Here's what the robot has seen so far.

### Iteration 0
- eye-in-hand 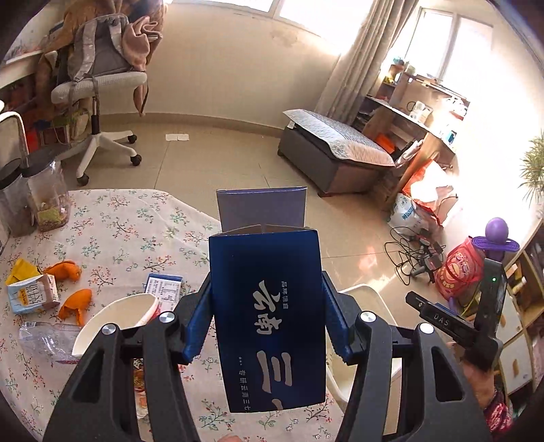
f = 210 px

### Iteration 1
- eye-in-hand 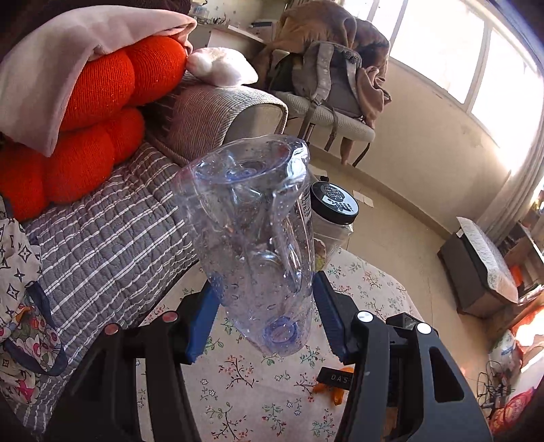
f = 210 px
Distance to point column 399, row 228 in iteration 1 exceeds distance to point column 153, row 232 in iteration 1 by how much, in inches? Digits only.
40.5

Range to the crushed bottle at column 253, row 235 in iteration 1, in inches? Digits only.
3.3

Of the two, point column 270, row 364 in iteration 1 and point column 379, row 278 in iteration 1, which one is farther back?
point column 379, row 278 in iteration 1

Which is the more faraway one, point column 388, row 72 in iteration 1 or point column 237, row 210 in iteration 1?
point column 388, row 72 in iteration 1

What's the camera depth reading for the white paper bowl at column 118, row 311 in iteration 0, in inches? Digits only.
7.6

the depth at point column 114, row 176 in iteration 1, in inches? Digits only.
10.2

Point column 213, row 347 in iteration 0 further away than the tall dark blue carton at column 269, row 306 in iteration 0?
Yes.

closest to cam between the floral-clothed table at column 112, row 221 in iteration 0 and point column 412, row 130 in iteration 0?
floral-clothed table at column 112, row 221 in iteration 0

